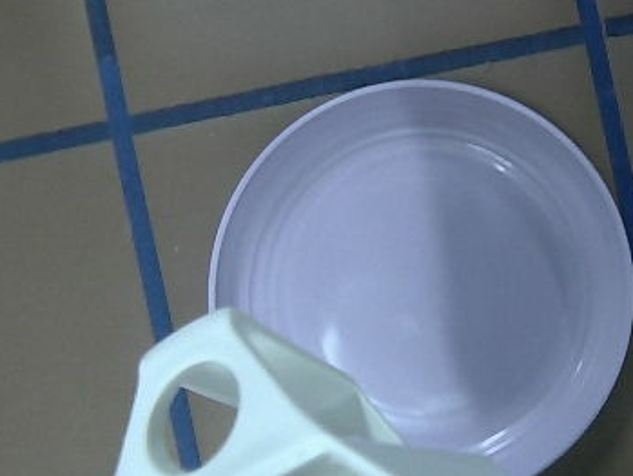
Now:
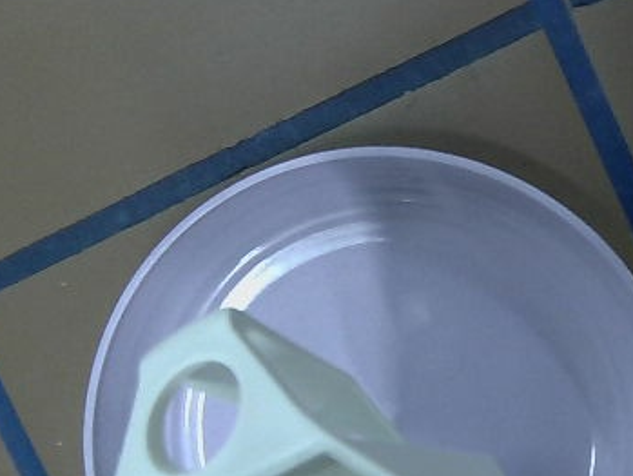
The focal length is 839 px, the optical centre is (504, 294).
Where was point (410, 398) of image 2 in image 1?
[442, 268]
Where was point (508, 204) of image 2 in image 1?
[541, 147]
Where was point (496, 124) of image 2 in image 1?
[540, 98]
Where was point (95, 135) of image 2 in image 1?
[262, 38]
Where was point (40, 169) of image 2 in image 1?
[216, 52]
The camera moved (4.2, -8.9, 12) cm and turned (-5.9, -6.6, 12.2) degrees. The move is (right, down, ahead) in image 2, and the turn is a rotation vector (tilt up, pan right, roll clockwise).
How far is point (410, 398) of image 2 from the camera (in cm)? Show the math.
In image 1: (442, 268)
Lens distortion: small
With the camera's turn undone = (442, 268) rotated by (5.9, 6.6, -12.2) degrees = (525, 185)
Disparity in y = 185 - 398 = -213 px
Pixels from centre = 185 - 294 = -109 px
Depth = (focal length · move down - pixels from centre · move ahead) / disparity = (839 · (-8.9) - (-109) · 12) / (-213) = (-7467.1 - (-1308)) / (-213) = -6159.1 / (-213) = 28.9 cm
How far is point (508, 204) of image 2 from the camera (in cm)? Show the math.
In image 1: (541, 147)
Lens distortion: small
With the camera's turn undone = (541, 147) rotated by (5.9, 6.6, -12.2) degrees = (598, 39)
Disparity in y = 39 - 204 = -165 px
Pixels from centre = 39 - 294 = -255 px
Depth = (focal length · move down - pixels from centre · move ahead) / disparity = (839 · (-8.9) - (-255) · 12) / (-165) = (-7467.1 - (-3060)) / (-165) = -4407.1 / (-165) = 26.7 cm
